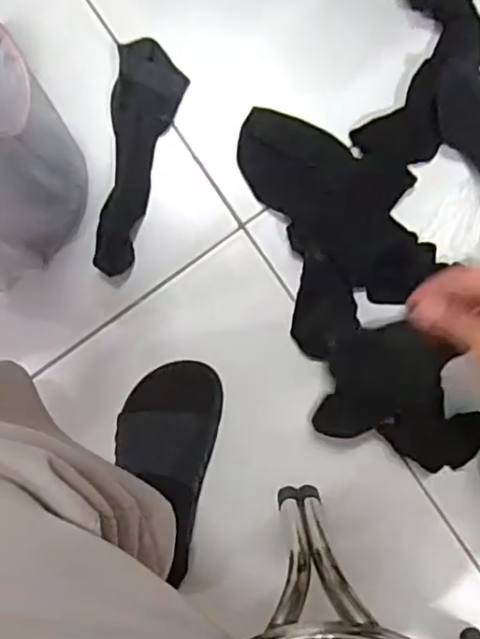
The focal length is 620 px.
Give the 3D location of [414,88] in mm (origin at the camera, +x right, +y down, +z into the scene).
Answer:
(166, -220, 633)

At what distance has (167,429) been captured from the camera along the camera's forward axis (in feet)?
2.015

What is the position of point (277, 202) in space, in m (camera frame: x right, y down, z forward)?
(0.036, -0.117, 0.644)

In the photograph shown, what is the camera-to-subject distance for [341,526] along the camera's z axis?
0.667m

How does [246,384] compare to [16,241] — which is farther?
[246,384]

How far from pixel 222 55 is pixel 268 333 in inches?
11.20

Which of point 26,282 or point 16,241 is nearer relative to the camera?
point 16,241

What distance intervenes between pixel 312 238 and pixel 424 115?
0.152m

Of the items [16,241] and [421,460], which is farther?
[421,460]

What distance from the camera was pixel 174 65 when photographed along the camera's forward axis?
0.645m

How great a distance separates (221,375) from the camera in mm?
659

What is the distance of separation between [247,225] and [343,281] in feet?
0.375

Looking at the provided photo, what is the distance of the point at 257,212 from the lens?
653 millimetres

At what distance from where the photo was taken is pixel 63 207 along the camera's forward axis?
23.77 inches

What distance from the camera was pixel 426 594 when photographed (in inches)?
26.61

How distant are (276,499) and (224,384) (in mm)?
137

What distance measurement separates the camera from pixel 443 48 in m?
0.634

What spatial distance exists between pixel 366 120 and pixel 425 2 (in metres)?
0.120

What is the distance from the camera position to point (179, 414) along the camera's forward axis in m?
0.618

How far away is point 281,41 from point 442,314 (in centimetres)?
35.4

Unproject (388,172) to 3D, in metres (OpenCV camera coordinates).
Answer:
(0.143, -0.142, 0.633)
